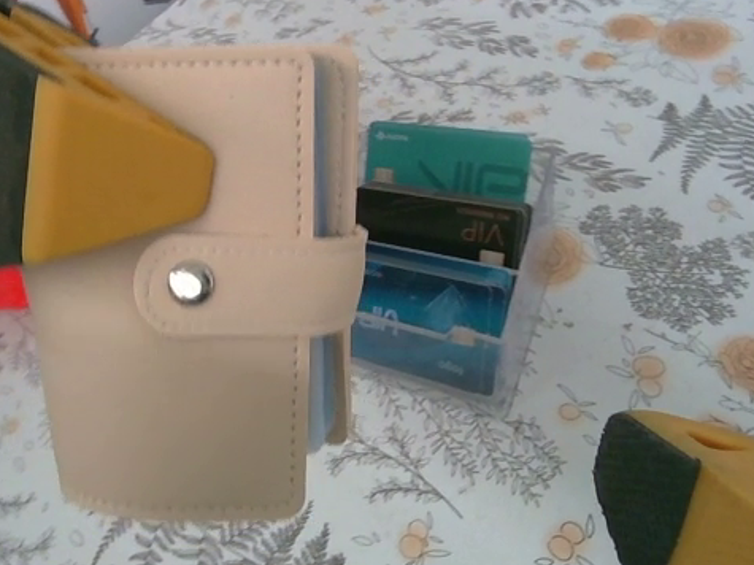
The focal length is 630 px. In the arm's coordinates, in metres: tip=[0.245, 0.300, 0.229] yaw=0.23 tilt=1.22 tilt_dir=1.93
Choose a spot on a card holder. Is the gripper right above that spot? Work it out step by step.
Card holder: pixel (197, 315)
Where the gripper would land: below the image
Offset right in the image: about -0.026 m
Offset up in the image: about 0.037 m
Image right, in the arm's axes = (cos(yaw), sin(yaw)) = (cos(0.23), sin(0.23)) = (0.974, 0.228)
Image up, in the arm's axes = (-sin(yaw), cos(yaw)) = (-0.228, 0.974)
Move = offset right * image right + offset up * image up = -0.026 * (0.974, 0.228) + 0.037 * (-0.228, 0.974) = (-0.034, 0.030) m
Target = tip + move = (0.245, 0.300) + (-0.034, 0.030) = (0.211, 0.330) m
Distance to move = sqrt((-0.034)^2 + 0.030^2) = 0.045 m
Lined up (within 0.02 m)? 0.045 >= 0.02, so no
